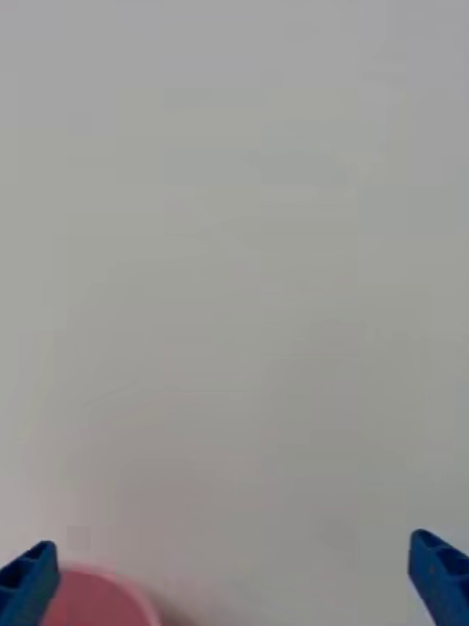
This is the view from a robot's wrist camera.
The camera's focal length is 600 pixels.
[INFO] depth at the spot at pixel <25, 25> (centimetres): 26.3
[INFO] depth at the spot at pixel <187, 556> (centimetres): 29.1
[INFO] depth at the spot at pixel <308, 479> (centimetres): 23.5
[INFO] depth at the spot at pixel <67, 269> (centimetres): 28.6
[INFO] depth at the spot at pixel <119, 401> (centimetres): 28.9
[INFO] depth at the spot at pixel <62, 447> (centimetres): 32.7
